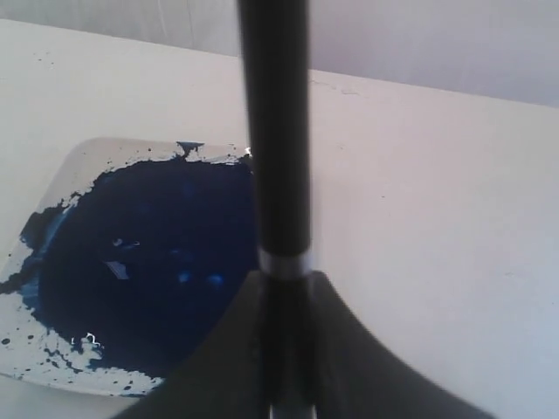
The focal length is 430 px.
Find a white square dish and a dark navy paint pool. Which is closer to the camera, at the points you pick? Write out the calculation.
White square dish: at (97, 151), depth ≈ 45.1 cm
Dark navy paint pool: at (148, 262), depth ≈ 36.6 cm
Depths: 36.6 < 45.1
Closer: dark navy paint pool
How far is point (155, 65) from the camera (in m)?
0.565
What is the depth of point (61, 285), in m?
0.350
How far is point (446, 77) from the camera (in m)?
0.601
